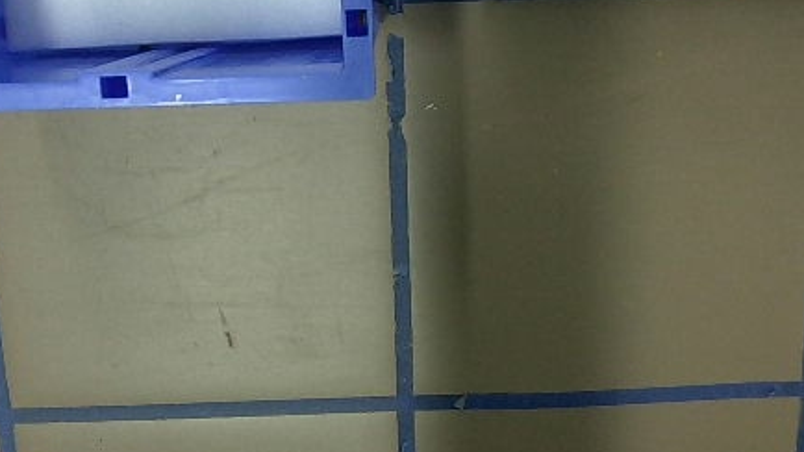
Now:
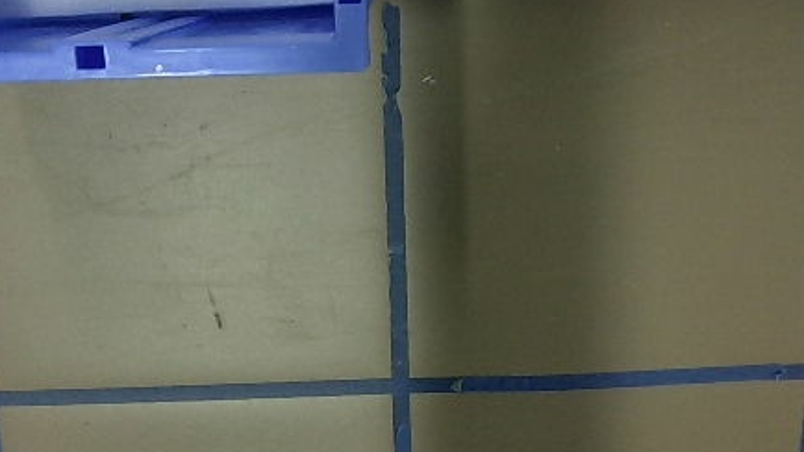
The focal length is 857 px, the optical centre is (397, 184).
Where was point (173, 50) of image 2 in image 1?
[191, 80]
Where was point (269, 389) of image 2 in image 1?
[278, 407]
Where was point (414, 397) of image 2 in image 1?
[418, 414]
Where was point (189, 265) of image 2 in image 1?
[202, 286]
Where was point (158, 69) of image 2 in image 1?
[177, 98]
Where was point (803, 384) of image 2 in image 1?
[797, 401]
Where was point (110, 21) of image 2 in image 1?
[129, 52]
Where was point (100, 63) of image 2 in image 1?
[124, 93]
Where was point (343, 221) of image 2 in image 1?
[350, 243]
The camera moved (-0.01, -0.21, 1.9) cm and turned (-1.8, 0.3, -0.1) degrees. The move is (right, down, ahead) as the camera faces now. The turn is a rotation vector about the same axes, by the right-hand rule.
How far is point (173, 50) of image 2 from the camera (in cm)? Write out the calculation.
Same point in image 1: (191, 80)
Lens distortion: small
Corrected for the turn = (191, 80) rotated by (1.8, -0.3, 0.1) degrees = (186, 52)
Parallax in x = 186 − 173 = 13 px
Pixels from centre = 186 − 397 = -211 px
Depth = (focal length × move right − pixels from centre × move ahead) ÷ parallax = (857 × (-0.01) − (-211) × 1.9) ÷ 13 = (-8.57 − (-400.9)) ÷ 13 = 392.33 ÷ 13 = 30.2 cm
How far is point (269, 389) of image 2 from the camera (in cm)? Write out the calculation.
Same point in image 1: (278, 407)
Lens distortion: small
Corrected for the turn = (278, 407) rotated by (1.8, -0.3, 0.1) degrees = (274, 378)
Parallax in y = 378 − 389 = -11 px
Pixels from centre = 378 − 184 = 194 px
Depth = (focal length × move down − pixels from centre × move ahead) ÷ parallax = (857 × (-0.21) − 194 × 1.9) ÷ (-11) = (-179.97 − 368.6) ÷ (-11) = -548.57 ÷ (-11) = 49.9 cm
